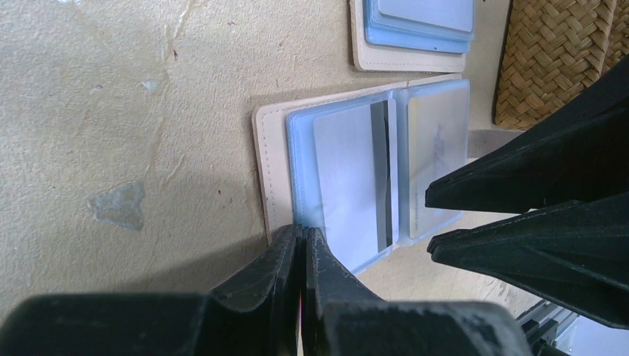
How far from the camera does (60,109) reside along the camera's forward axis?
0.305ft

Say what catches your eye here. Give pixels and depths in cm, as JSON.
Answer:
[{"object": "tan card holder", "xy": [261, 170], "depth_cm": 13.5}, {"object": "desk", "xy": [111, 111], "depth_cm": 10.1}]

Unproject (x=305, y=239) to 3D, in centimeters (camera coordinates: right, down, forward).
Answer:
(-0.5, 2.3, 12.2)

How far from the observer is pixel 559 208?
120mm

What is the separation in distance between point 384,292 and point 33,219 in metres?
0.188

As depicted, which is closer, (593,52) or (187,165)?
(187,165)

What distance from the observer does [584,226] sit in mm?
111

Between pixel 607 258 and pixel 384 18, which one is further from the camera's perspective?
pixel 384 18

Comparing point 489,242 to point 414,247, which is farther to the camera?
point 414,247

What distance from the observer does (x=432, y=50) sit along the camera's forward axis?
18.1 cm

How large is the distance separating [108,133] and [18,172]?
25 millimetres

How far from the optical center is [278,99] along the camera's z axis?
0.137 metres

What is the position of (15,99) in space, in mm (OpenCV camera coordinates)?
(-83, -22, 87)

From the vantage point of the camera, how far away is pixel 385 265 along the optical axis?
209 millimetres

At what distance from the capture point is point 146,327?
0.030 meters

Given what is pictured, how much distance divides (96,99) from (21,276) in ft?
0.189

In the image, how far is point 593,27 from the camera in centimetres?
20.3

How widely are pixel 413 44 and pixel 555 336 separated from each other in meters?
0.582
